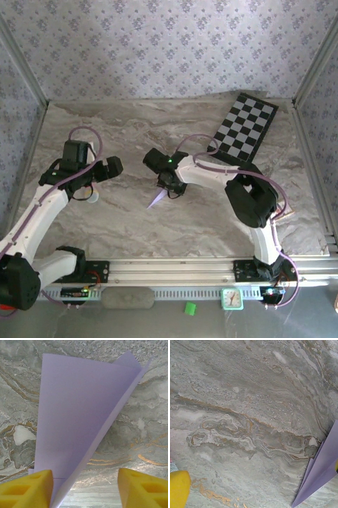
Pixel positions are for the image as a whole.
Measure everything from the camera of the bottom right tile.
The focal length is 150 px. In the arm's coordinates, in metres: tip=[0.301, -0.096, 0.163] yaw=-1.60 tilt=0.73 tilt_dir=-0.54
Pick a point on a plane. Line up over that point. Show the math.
Plane: at (324, 464)
Where the gripper would land: (225, 460)
Gap right in the image ≈ 0.197 m
Gap up in the image ≈ -0.013 m
Image right, in the arm's axes = (cos(yaw), sin(yaw)) = (cos(-1.60), sin(-1.60)) = (-0.029, -1.000)
Image up, in the arm's axes = (-sin(yaw), cos(yaw)) = (1.000, -0.029)
Move = gap right × image right + gap up × image up = 0.197 × (-0.029, -1.000) + (-0.013) × (1.000, -0.029) = (-0.019, -0.197) m
Goal = tip + move = (0.301, -0.096) + (-0.019, -0.197) = (0.282, -0.293) m
Length of the move = √((-0.019)² + (-0.197)²) = 0.198 m
Lined up already (within 0.02 m)? 0.198 ≥ 0.02, so no
